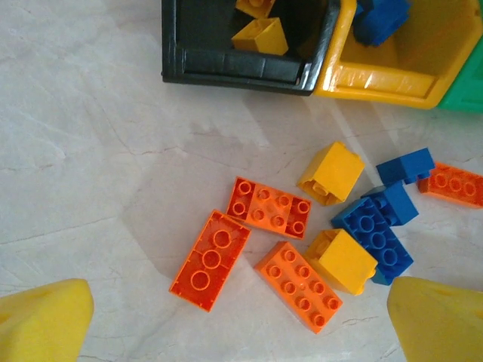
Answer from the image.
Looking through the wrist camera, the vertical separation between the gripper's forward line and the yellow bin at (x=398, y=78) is 4 centimetres up.
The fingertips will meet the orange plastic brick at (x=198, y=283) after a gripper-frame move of 3 centimetres to the left, 8 centimetres down and 8 centimetres forward.
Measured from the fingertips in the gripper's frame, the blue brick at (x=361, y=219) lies 10 centimetres to the right, 6 centimetres down and 13 centimetres forward.
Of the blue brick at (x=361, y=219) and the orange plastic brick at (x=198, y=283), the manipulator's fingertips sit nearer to the orange plastic brick.
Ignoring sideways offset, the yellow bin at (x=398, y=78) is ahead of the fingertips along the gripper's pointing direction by 19 centimetres.
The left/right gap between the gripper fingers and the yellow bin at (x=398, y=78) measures 13 centimetres to the right.
